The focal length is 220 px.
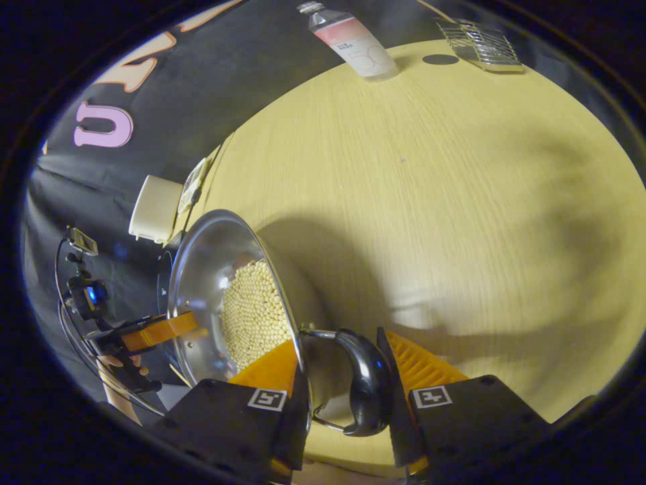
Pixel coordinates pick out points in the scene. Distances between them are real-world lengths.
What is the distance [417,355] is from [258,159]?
1.197 ft

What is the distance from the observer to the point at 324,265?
7.66 inches

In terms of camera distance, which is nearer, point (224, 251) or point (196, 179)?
point (224, 251)

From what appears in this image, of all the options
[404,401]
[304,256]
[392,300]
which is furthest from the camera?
[304,256]

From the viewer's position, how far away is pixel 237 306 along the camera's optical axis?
9.72 inches

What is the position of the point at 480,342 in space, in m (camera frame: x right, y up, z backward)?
(0.103, -0.076, -0.100)

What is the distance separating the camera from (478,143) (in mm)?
128

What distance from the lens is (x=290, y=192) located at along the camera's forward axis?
25.1 cm

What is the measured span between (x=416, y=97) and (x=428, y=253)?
0.202m

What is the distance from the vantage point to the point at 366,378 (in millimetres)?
83

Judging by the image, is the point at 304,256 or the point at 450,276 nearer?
the point at 450,276

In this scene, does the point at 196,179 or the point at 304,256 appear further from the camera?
the point at 196,179

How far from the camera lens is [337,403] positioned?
14.0 cm

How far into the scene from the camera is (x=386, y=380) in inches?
3.15

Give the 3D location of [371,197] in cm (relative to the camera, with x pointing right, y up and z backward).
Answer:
(4.1, 4.5, -18.1)

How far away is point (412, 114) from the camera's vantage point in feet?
0.566

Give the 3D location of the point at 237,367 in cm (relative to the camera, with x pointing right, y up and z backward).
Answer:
(-12.1, -18.7, -22.8)

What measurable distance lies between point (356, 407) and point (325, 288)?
0.121 m

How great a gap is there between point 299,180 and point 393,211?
0.129 m

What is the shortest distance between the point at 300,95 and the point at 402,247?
39.1cm

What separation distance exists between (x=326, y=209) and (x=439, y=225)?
109 mm

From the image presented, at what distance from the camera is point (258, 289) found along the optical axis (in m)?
0.228

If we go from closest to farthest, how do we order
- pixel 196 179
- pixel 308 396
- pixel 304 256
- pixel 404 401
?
pixel 404 401 → pixel 308 396 → pixel 304 256 → pixel 196 179
